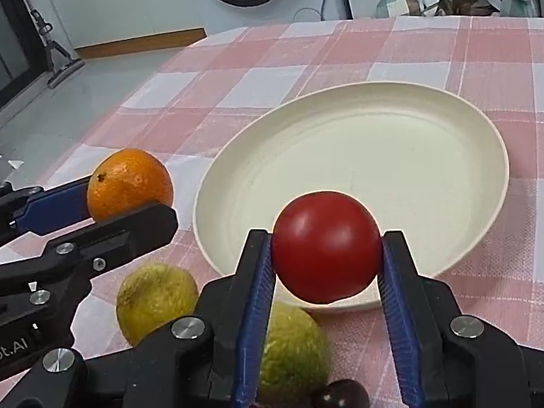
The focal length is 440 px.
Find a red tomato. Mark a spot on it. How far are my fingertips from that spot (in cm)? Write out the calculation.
Where the fingertips would meet: pixel (329, 261), depth ≈ 12.9 cm
Red tomato: pixel (326, 247), depth ≈ 10.6 cm
Ahead = object depth - fingertip depth = 10.6 - 12.9 = -2.3 cm
Right of the fingertips ≈ -0.1 cm
Down from the fingertips ≈ -1.0 cm
Total distance = sqrt(ahead^2 + right^2 + down^2) = sqrt((-2.3)^2 + (-0.1)^2 + (-1.0)^2) = 2.5 cm
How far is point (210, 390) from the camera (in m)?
0.066
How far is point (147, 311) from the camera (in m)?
0.190
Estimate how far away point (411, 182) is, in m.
0.272
